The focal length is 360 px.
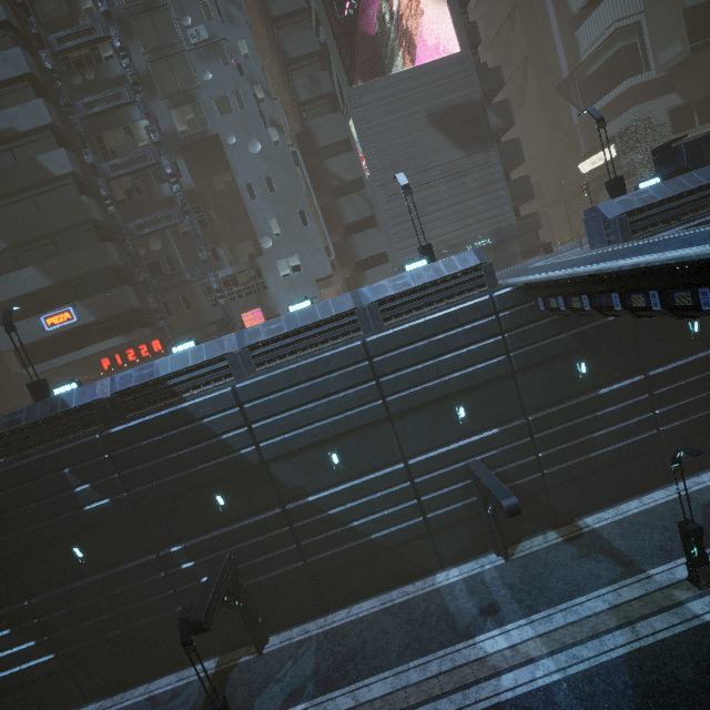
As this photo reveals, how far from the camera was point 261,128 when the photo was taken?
2569 cm

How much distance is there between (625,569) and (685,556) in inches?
89.1

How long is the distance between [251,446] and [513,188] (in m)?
28.2

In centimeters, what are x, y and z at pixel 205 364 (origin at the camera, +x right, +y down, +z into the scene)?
(-653, 41, 1554)

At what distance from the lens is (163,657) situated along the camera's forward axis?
663 inches

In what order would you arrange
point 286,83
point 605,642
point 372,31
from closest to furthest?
point 605,642
point 286,83
point 372,31

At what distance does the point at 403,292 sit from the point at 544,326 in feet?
21.4

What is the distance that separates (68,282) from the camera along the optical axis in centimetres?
2353

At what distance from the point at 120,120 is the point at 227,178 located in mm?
7870

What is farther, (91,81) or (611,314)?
(91,81)

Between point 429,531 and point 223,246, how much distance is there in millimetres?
25306

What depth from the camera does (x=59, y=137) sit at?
910 inches

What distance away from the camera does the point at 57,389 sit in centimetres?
1675

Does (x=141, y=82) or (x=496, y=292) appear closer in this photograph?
(x=496, y=292)

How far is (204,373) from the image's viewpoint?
15.8 m

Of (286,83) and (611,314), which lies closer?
(611,314)

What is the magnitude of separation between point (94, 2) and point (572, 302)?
3558 cm

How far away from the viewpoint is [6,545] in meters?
15.4

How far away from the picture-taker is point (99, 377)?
27.0 metres

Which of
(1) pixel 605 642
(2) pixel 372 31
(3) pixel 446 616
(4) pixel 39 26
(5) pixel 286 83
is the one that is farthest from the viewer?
(2) pixel 372 31

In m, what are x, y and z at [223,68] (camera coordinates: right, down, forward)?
(-9.27, -20.22, 25.03)

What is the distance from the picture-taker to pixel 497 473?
16672 millimetres

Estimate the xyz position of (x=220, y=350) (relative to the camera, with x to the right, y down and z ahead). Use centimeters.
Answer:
(-597, -22, 1571)
